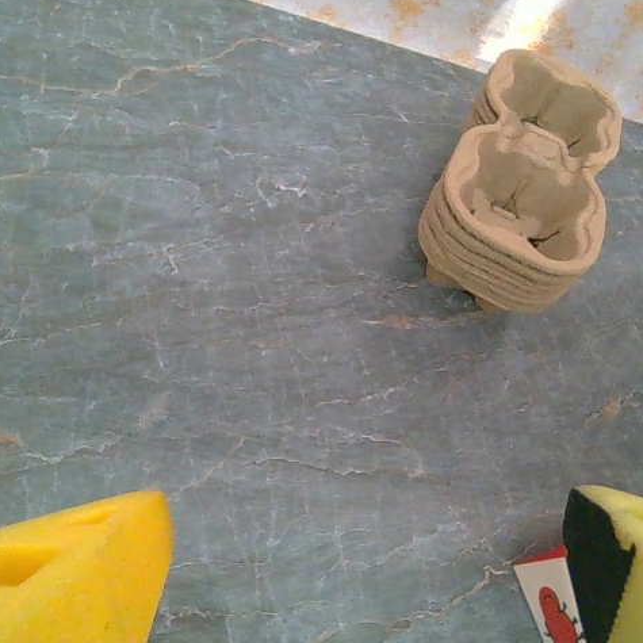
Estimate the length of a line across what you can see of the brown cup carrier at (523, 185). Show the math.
Actual size ≈ 10.6 cm
Edges: (453, 152), (604, 224)
Size in the image = √((604 − 453)² + (224 − 152)²) = 167 px
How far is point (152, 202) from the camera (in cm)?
36.1
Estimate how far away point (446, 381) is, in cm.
35.3
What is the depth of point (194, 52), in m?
0.442
